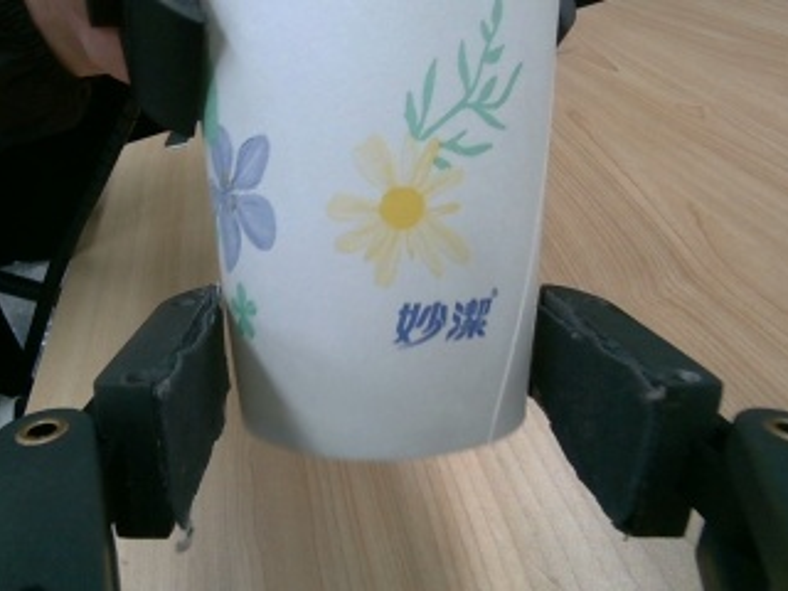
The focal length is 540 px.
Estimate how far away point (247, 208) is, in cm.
7.5
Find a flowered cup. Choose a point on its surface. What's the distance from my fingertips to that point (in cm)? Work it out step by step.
Where the fingertips would meet: pixel (378, 326), depth ≈ 11.2 cm
Flowered cup: pixel (377, 104), depth ≈ 6.7 cm
Forward = object depth - fingertip depth = 6.7 - 11.2 = -4.5 cm
Right of the fingertips ≈ -0.4 cm
Down from the fingertips ≈ -3.0 cm
Straight-line distance = √(forward² + right² + down²) = √((-4.5)² + (-0.4)² + (-3.0)²) = 5.4 cm
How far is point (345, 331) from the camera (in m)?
0.073
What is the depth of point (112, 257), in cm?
35.3
